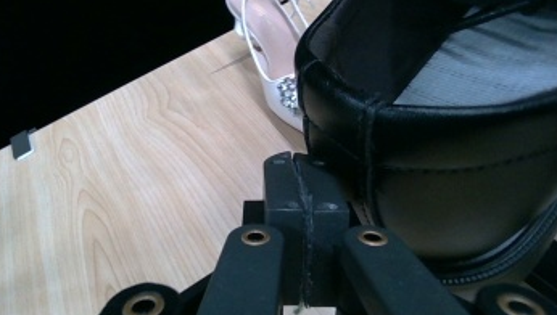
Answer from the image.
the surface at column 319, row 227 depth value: 8.0 cm
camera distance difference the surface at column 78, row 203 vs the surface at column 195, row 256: 6.0 cm
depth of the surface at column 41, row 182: 35.4 cm
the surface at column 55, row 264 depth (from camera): 28.2 cm
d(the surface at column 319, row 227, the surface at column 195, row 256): 20.7 cm
